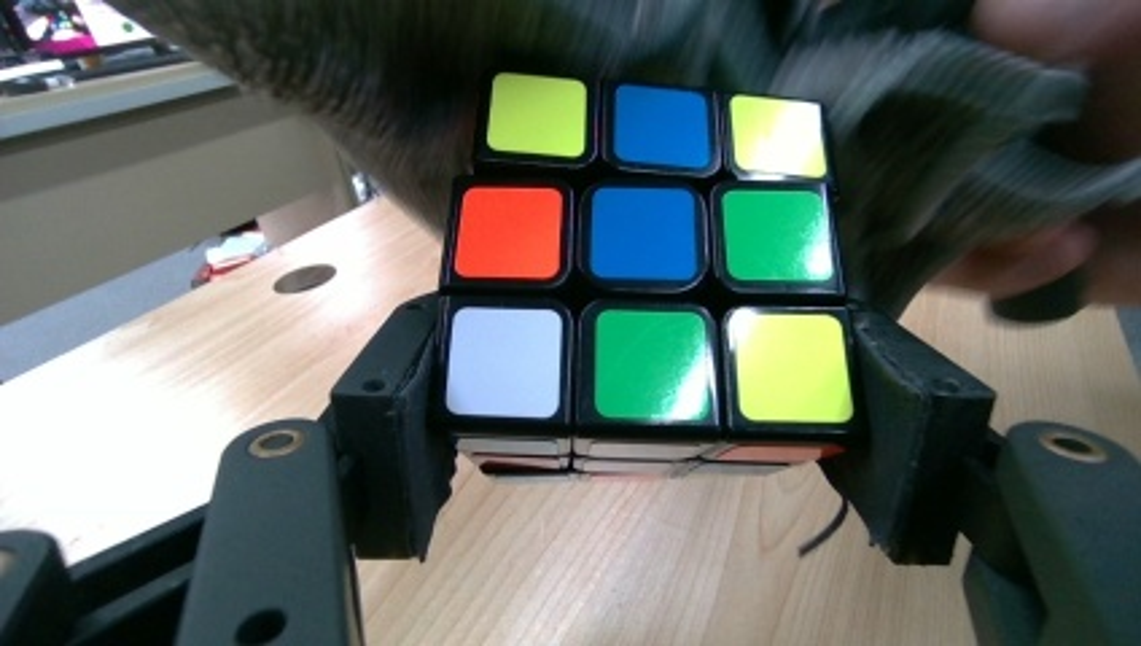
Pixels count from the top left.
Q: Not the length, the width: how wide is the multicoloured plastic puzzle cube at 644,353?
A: 0.061 m
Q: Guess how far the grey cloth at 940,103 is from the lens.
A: 0.120 m
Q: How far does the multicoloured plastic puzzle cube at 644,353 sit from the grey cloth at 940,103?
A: 0.090 m
